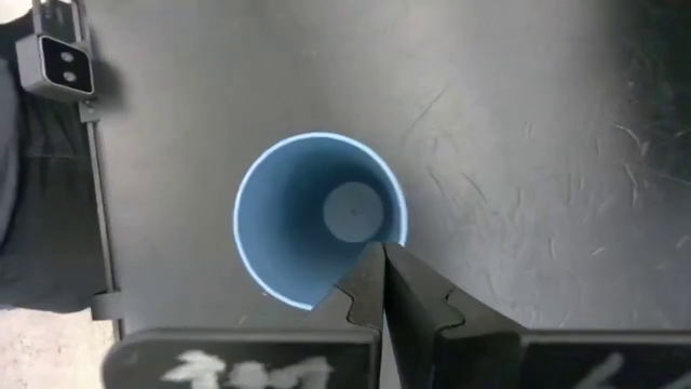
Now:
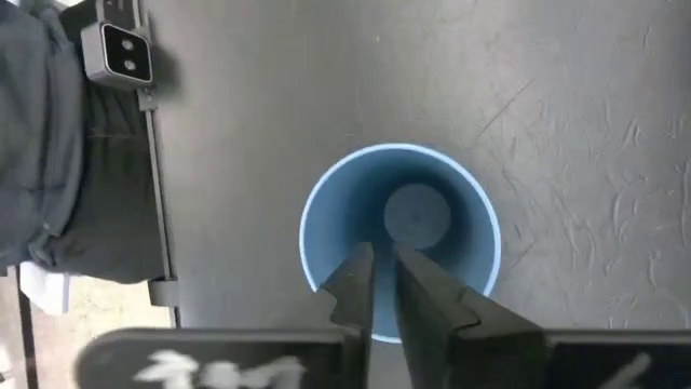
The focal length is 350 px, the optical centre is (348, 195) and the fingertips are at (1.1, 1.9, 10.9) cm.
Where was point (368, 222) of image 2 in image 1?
[307, 217]
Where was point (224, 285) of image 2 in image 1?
[170, 292]
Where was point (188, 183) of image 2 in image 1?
[131, 193]
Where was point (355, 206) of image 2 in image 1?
[290, 198]
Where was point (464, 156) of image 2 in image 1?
[392, 154]
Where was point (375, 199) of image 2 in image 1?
[312, 194]
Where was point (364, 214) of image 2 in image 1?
[303, 209]
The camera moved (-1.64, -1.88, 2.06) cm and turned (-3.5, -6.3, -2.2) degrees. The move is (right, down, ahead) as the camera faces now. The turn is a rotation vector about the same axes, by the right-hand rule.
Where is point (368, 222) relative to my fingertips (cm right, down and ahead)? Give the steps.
Same point in image 1: (307, 217)
Lens distortion: small
With the camera's turn undone = (307, 217) rotated by (3.5, 6.3, 2.2) degrees = (345, 195)
Disparity in y = 195 - 222 = -27 px
Pixels from centre = 195 - 195 = 0 px
Depth = (focal length · move down - pixels from centre · move ahead) / disparity = (350 · (-1.88) - 0 · 2.06) / (-27) = (-658 - 0) / (-27) = -658 / (-27) = 24.4 cm
Right of the camera = (x - centre x) · depth / focal length = (368 - 348) · 24.4 / 350 = 1.4 cm
Down from the camera = (y - centre y) · depth / focal length = (222 - 195) · 24.4 / 350 = 1.9 cm
Offset = (right, down, depth) - fingertips = (1.4, 1.9, 24.4) - (1.1, 1.9, 10.9) = (0.3, 0.0, 13.5) cm
Is that point where the fingertips would close? no
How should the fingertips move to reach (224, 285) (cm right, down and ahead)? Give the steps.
Same point in image 1: (170, 292)
Lens distortion: small
With the camera's turn undone = (170, 292) rotated by (3.5, 6.3, 2.2) degrees = (215, 260)
Disparity in y = 260 - 285 = -25 px
Pixels from centre = 260 - 195 = 65 px
Depth = (focal length · move down - pixels from centre · move ahead) / disparity = (350 · (-1.88) - 65 · 2.06) / (-25) = (-658 - 133.9) / (-25) = -791.9 / (-25) = 31.7 cm
Right of the camera = (x - centre x) · depth / focal length = (224 - 348) · 31.7 / 350 = -11.2 cm
Down from the camera = (y - centre y) · depth / focal length = (285 - 195) · 31.7 / 350 = 8.2 cm
Offset = (right, down, depth) - fingertips = (-11.2, 8.2, 31.7) - (1.1, 1.9, 10.9) = (-12.3, 6.3, 20.8) cm
Is that point where the fingertips would close? no
